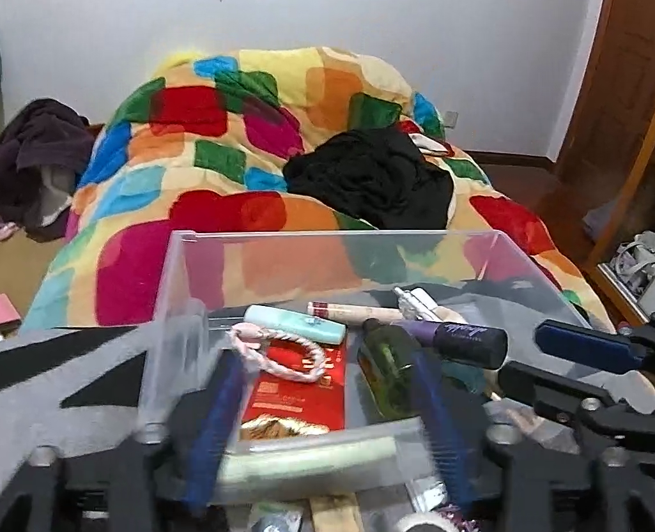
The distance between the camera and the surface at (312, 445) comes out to 14.0 cm.
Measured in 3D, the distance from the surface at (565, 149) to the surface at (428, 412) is 261.2 cm.
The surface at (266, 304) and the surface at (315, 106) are 64.8 cm apart.
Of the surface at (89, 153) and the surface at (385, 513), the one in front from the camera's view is the surface at (385, 513).
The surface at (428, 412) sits 9.6 cm from the camera.
